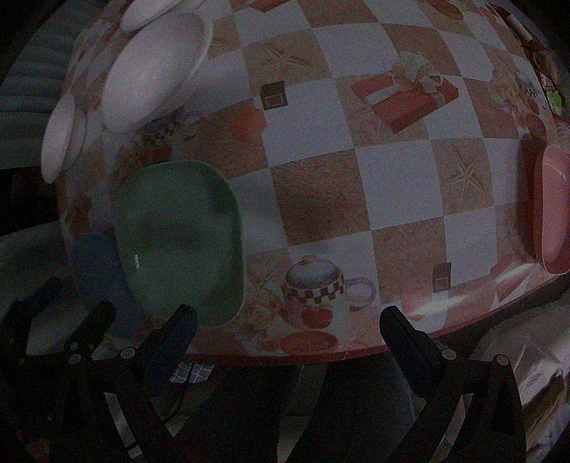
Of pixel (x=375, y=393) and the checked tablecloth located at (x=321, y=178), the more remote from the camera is pixel (x=375, y=393).
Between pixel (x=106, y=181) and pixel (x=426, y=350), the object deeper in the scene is pixel (x=106, y=181).
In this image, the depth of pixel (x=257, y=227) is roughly 219 mm.
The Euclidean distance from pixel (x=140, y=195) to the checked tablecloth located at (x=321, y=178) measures 221 mm.
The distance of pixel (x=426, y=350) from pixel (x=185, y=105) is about 302 mm.
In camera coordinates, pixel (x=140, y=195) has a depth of 230 mm.
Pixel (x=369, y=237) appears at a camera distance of 204 mm.
